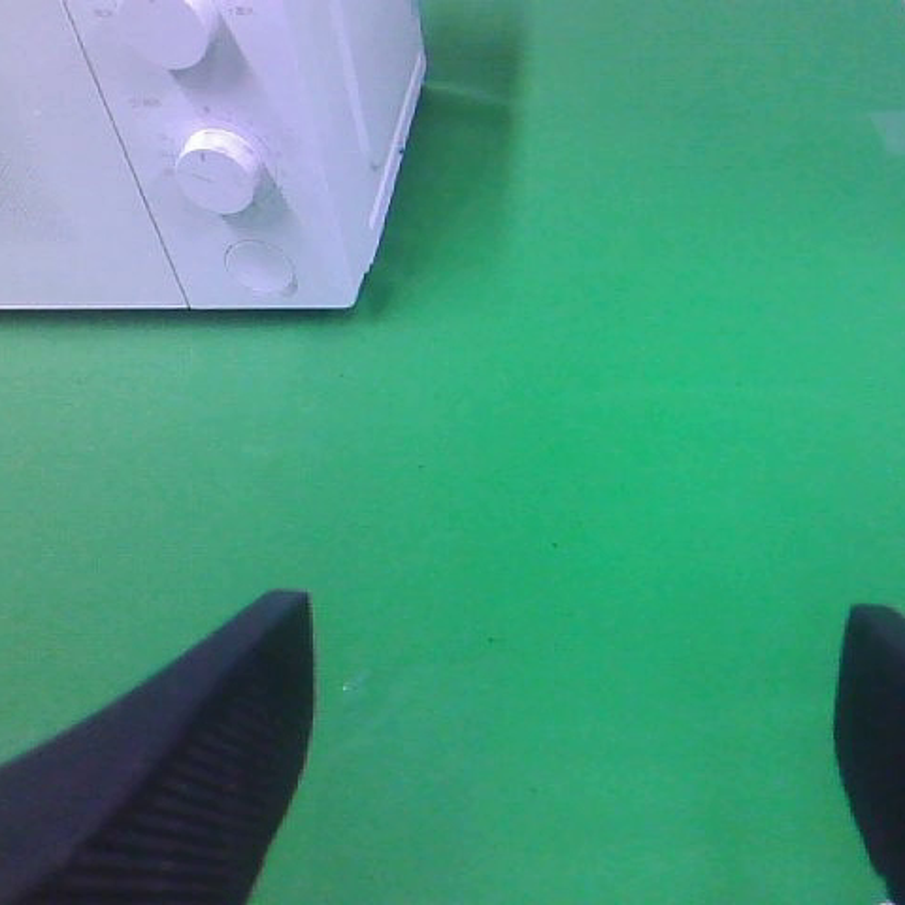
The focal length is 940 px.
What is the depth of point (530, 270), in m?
0.562
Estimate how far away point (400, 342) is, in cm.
52.0
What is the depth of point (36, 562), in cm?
42.4
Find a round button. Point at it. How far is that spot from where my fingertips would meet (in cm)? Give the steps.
Where the fingertips would meet: pixel (586, 662), depth: about 12.0 cm
Round button: pixel (172, 32), depth: about 39.1 cm
Forward = object depth - fingertip depth = 39.1 - 12.0 = 27.1 cm
Right of the fingertips: about -17.0 cm
Down from the fingertips: about -18.9 cm
Distance = sqrt(forward^2 + right^2 + down^2) = sqrt(27.1^2 + (-17.0)^2 + (-18.9)^2) = 37.2 cm
